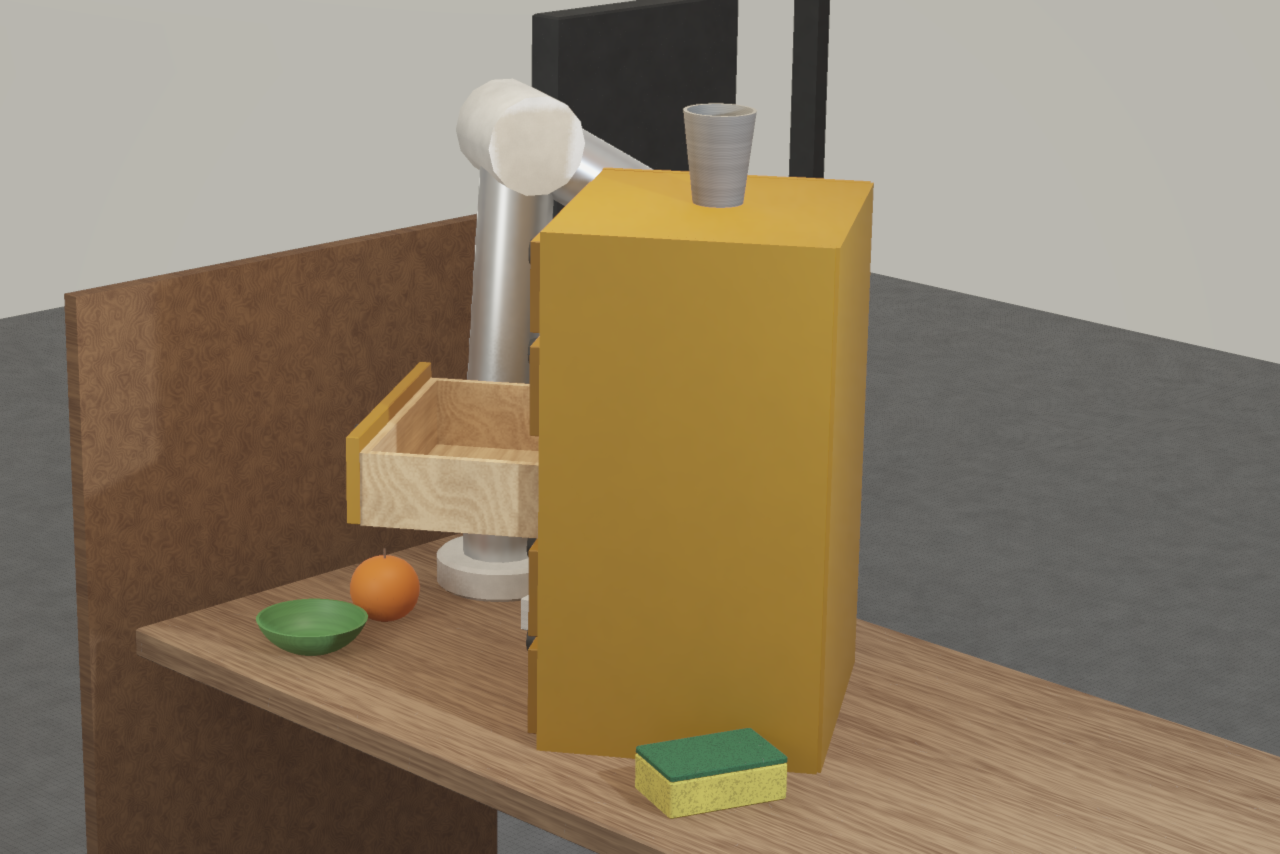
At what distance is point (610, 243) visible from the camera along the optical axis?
2502 mm

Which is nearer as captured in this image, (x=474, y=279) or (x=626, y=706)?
(x=626, y=706)

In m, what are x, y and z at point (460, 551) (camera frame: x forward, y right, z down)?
(3.071, -0.190, 0.132)

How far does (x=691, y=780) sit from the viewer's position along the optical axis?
2.503 meters

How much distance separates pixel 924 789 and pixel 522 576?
0.603 meters

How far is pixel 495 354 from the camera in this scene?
117.25 inches

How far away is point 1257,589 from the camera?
18.851 ft

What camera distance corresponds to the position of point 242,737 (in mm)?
3159

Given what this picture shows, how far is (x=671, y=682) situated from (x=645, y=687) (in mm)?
25

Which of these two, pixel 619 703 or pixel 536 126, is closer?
pixel 619 703

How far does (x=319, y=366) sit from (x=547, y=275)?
0.666 metres

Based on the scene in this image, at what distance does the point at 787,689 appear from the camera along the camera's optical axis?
258.7cm

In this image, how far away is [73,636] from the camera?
538.7 centimetres

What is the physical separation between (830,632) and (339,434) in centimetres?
77.0

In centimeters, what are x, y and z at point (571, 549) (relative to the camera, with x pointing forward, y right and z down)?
(258.7, -6.1, 10.9)

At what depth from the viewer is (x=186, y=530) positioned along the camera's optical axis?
3.041 m

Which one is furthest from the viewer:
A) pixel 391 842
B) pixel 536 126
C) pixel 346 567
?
pixel 391 842
